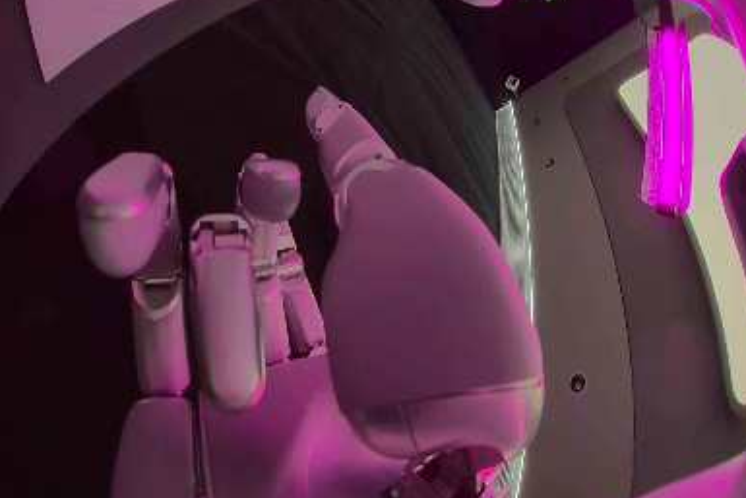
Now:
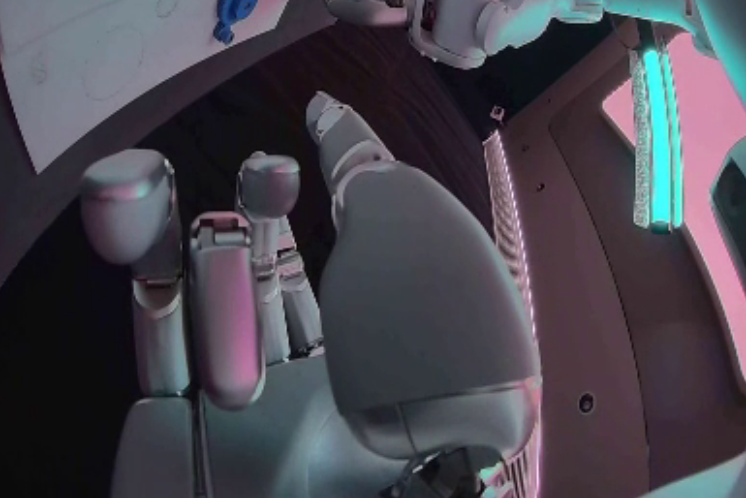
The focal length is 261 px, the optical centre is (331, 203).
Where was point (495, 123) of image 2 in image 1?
[509, 93]
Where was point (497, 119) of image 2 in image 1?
[511, 89]
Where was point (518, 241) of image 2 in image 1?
[523, 214]
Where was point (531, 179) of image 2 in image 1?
[542, 154]
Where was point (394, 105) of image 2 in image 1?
[407, 61]
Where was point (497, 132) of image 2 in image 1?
[510, 103]
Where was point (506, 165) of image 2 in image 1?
[517, 138]
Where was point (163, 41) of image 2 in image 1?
out of view
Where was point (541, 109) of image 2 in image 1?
[557, 85]
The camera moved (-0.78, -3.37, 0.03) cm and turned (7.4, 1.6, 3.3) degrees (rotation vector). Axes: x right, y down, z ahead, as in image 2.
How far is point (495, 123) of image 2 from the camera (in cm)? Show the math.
Match in image 1: (509, 93)
Lens distortion: too large to triangulate
Estimated depth ≈ 253.3 cm
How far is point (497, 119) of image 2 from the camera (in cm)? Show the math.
Match in image 1: (511, 89)
Lens distortion: too large to triangulate
Estimated depth ≈ 250.6 cm
